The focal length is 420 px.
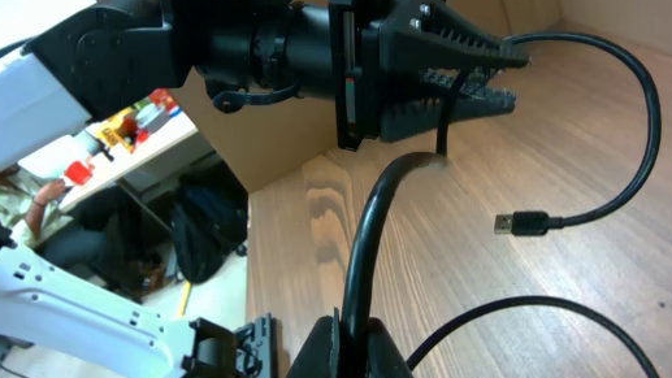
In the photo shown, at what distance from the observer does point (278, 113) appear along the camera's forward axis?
2.942 feet

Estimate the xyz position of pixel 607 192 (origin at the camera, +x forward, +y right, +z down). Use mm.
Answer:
(520, 346, 5)

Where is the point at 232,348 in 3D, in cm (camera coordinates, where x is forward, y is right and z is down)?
(49.7, -12.1, 18.6)

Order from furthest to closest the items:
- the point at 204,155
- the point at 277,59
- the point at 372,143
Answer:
the point at 204,155, the point at 372,143, the point at 277,59

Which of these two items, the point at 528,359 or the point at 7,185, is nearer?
the point at 528,359

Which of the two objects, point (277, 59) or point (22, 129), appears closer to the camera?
point (277, 59)

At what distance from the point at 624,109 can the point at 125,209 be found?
2297mm

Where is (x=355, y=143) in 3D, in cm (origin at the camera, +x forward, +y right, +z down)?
(27.2, 1.3, -2.9)

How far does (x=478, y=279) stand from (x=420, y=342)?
10.8cm

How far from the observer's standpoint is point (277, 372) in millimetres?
582

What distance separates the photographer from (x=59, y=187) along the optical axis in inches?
84.21

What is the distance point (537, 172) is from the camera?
1.976ft

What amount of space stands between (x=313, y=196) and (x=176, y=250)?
1600 mm

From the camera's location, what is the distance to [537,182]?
1.932 feet

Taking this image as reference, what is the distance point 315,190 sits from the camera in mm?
871

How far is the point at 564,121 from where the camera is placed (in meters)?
0.646

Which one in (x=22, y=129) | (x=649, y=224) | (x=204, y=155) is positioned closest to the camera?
(x=22, y=129)

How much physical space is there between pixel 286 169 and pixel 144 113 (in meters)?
1.485

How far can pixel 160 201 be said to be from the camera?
236.7 cm

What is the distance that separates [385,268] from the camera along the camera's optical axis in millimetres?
620

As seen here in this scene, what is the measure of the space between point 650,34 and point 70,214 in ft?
8.197

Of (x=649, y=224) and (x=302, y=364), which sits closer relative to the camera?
(x=302, y=364)

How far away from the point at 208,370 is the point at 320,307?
0.720 ft
